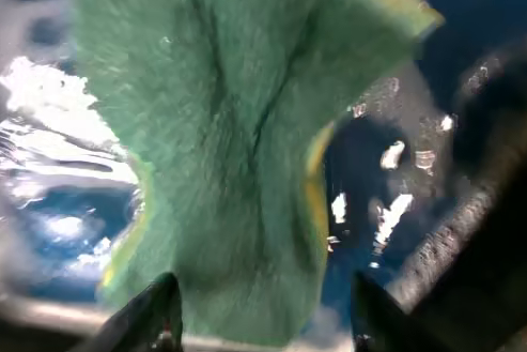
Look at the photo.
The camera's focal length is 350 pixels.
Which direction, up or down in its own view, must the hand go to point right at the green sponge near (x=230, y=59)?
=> up
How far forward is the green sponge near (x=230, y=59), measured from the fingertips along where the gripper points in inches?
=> 0.4
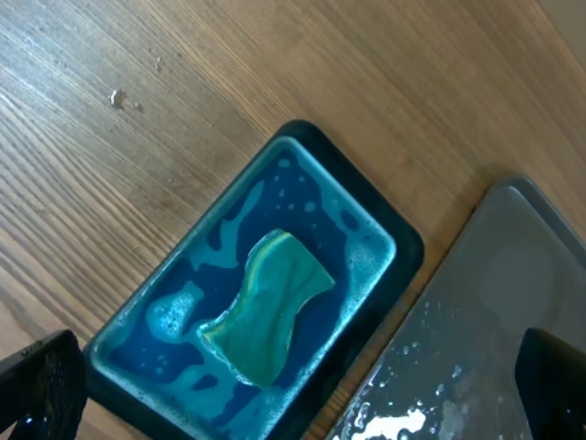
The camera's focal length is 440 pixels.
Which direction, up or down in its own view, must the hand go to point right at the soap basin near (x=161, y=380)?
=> down
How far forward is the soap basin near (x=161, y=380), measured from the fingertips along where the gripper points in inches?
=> 7.2
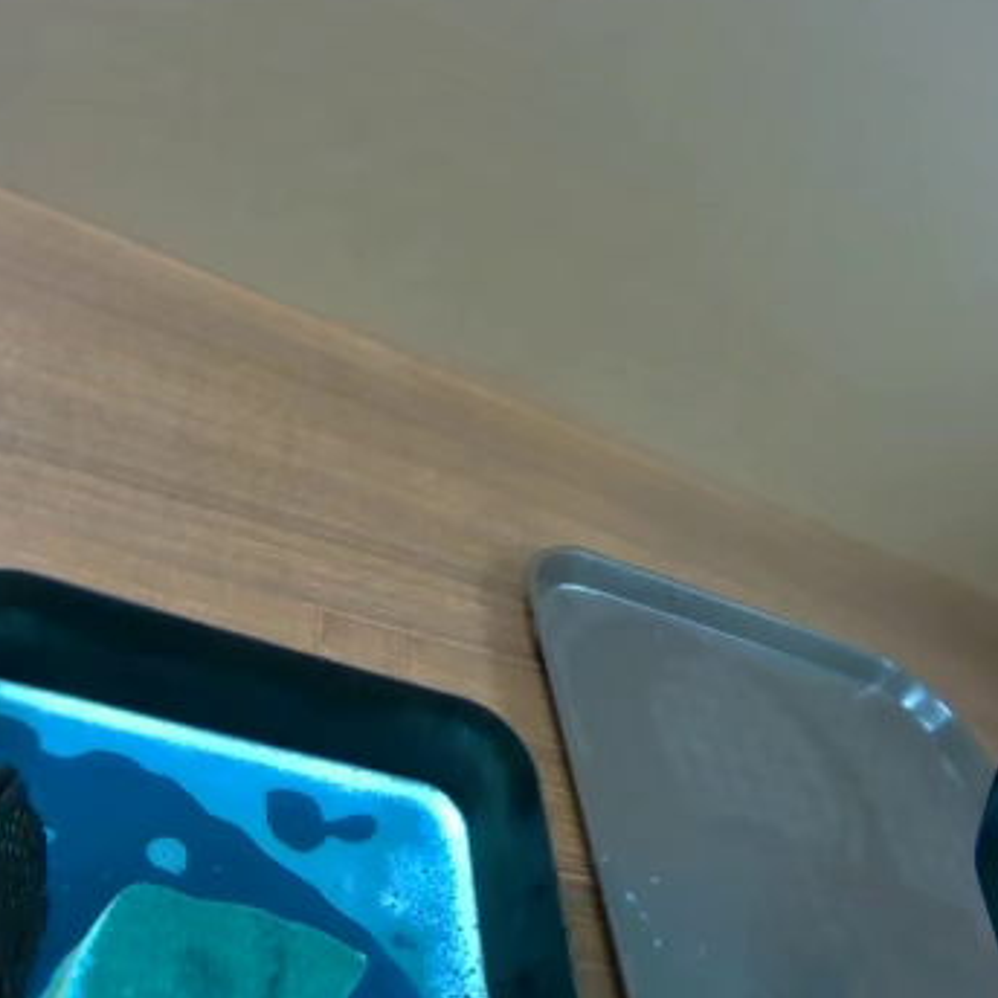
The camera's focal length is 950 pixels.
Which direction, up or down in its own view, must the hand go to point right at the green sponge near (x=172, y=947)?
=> down
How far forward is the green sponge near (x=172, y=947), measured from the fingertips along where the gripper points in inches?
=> 2.9
